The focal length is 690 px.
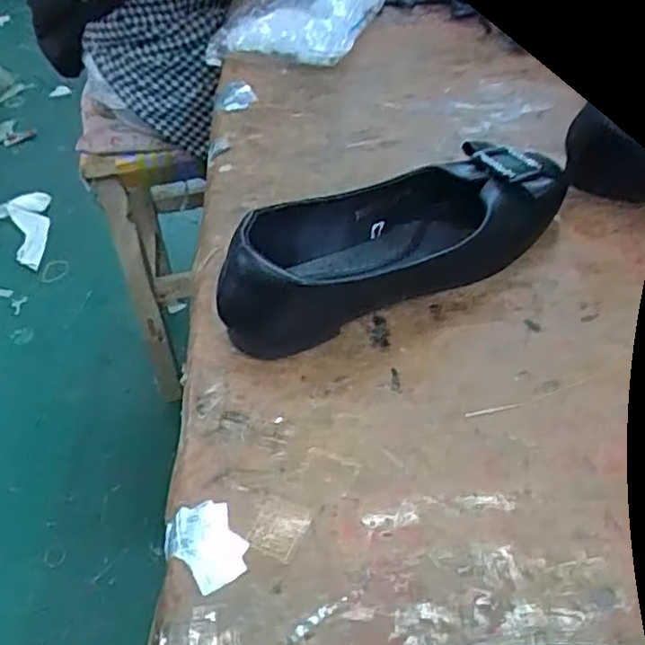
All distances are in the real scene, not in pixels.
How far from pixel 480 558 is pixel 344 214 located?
208 mm

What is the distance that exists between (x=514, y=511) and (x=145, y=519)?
901 mm

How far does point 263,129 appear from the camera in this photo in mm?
553

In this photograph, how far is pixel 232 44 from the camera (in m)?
0.623

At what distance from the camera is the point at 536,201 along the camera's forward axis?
0.400m

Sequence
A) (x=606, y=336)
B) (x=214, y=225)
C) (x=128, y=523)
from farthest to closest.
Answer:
(x=128, y=523), (x=214, y=225), (x=606, y=336)

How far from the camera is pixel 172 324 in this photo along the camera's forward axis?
148.6 cm

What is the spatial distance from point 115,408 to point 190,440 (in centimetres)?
102.1

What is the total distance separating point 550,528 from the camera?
28.8 centimetres

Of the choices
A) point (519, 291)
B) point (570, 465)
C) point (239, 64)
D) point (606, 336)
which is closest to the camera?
point (570, 465)

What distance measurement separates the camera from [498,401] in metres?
0.339

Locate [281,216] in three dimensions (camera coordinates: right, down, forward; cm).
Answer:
(-2.3, -5.9, 38.2)

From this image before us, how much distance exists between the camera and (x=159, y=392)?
1312 millimetres

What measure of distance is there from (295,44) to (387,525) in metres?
0.451

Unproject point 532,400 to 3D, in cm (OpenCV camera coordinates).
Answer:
(10.3, 3.8, 33.7)

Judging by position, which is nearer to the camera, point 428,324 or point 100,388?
point 428,324

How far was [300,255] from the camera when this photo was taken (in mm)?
394

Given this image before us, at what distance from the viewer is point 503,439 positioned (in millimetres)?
321

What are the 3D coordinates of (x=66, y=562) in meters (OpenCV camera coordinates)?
(-0.399, 0.374, 1.069)

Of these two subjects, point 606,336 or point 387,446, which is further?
point 606,336

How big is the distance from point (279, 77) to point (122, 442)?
2.659ft

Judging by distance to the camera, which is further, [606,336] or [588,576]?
[606,336]

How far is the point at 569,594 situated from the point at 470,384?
111 millimetres
